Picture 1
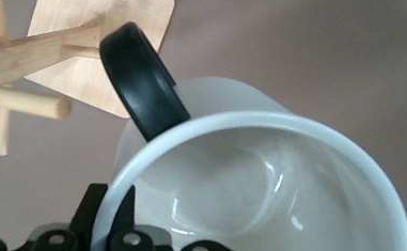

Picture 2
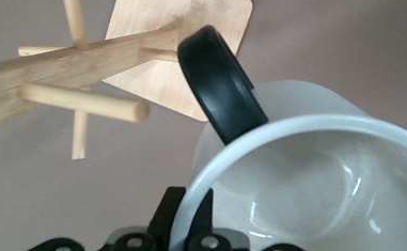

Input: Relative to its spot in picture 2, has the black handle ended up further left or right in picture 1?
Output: Left.
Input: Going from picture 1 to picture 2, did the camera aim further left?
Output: Yes.
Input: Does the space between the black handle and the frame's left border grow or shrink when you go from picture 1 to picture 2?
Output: Grow.
